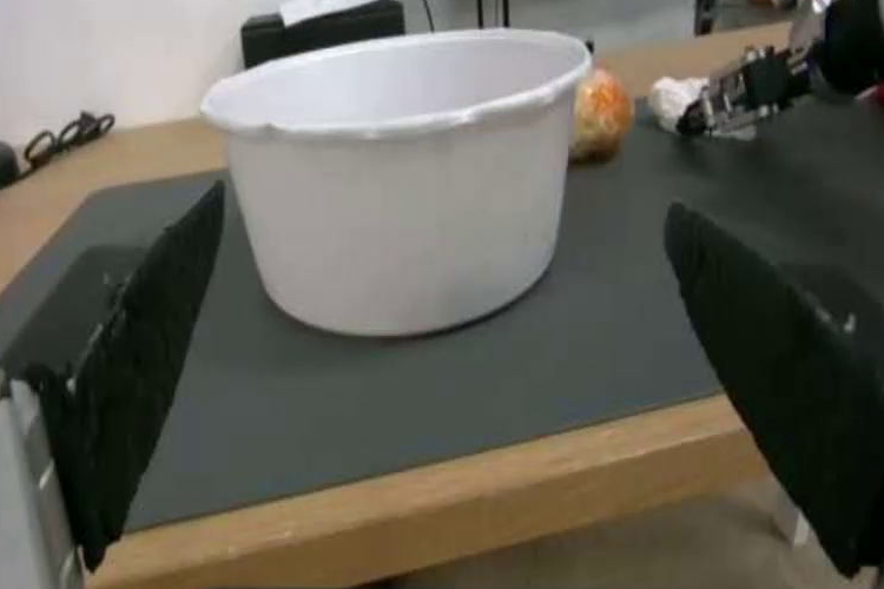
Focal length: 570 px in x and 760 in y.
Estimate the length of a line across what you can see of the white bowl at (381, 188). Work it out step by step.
True size: about 17.6 cm
Opposite edges: (241, 209), (566, 162)
Apparent size = sqrt((566 - 241)^2 + (209 - 162)^2) = 328 px
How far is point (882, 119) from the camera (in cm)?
49.4
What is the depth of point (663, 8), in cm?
315.9
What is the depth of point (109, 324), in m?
0.085
